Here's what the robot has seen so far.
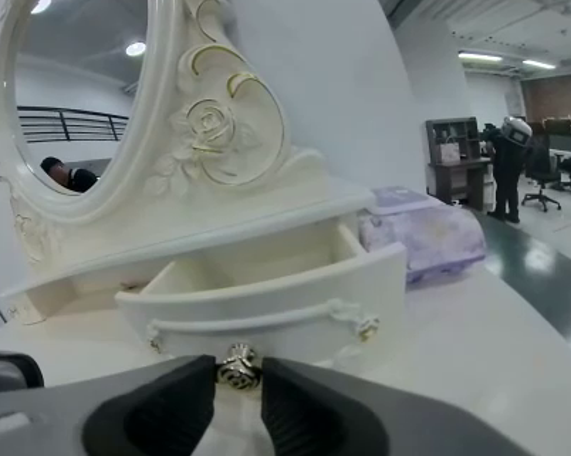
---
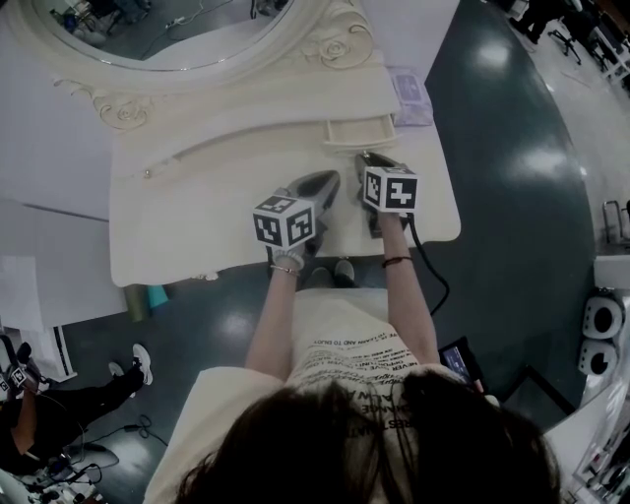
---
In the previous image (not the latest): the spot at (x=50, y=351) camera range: 16.0 cm
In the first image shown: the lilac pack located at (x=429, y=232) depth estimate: 17.0 cm
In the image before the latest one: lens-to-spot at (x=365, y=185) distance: 29.9 cm
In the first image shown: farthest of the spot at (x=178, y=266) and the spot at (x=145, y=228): The spot at (x=145, y=228)
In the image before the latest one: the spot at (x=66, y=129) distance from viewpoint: 319.7 cm
